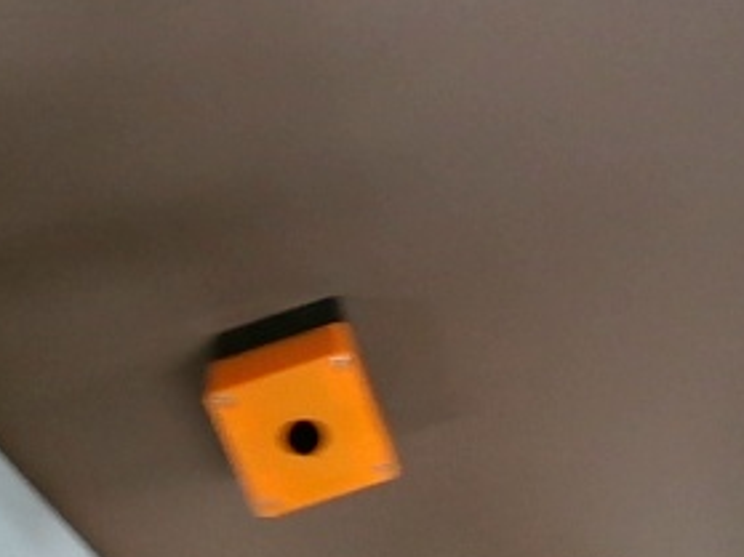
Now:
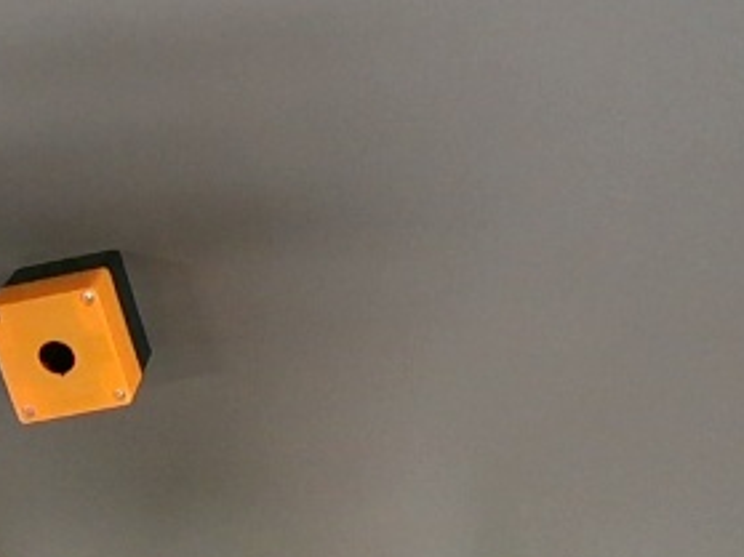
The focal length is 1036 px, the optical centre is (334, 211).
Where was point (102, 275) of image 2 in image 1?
[339, 332]
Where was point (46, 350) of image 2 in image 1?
[293, 432]
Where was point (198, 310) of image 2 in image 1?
[435, 351]
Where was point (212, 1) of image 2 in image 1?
out of view
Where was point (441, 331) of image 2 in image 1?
[712, 336]
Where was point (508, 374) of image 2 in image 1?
out of view
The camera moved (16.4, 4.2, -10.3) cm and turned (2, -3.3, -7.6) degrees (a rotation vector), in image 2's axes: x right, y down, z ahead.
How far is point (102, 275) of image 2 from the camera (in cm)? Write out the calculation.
In image 1: (339, 332)
Lens distortion: small
Corrected for the turn = (339, 332) rotated by (-2, 3.3, 7.6) degrees = (380, 372)
Shift in x = 380 − 102 = 278 px
Pixels from centre = 380 − 334 = 46 px
Depth = (focal length × move right − pixels from centre × move ahead) ÷ shift = (1036 × 16.4 − 46 × (-10.3)) ÷ 278 = (16990.4 − (-473.8)) ÷ 278 = 17464.2 ÷ 278 = 62.8 cm
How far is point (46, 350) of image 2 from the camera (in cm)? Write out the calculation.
In image 1: (293, 432)
Lens distortion: small
Corrected for the turn = (293, 432) rotated by (-2, 3.3, 7.6) degrees = (321, 466)
Shift in x = 321 − 46 = 275 px
Pixels from centre = 321 − 334 = -13 px
Depth = (focal length × move right − pixels from centre × move ahead) ÷ shift = (1036 × 16.4 − (-13) × (-10.3)) ÷ 275 = (16990.4 − 133.9) ÷ 275 = 16856.5 ÷ 275 = 61.3 cm
